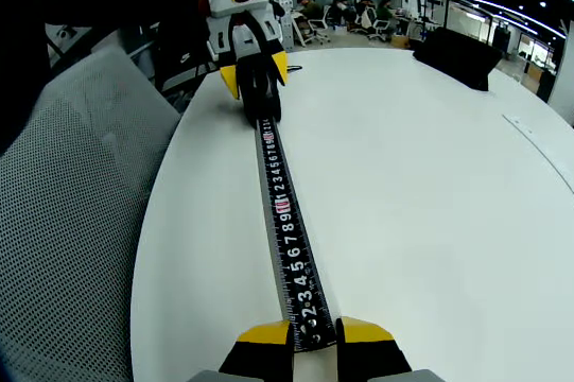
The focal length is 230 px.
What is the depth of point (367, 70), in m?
0.384
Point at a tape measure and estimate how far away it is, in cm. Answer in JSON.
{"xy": [298, 285], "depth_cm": 12.8}
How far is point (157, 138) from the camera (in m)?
0.270
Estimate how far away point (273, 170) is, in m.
0.193
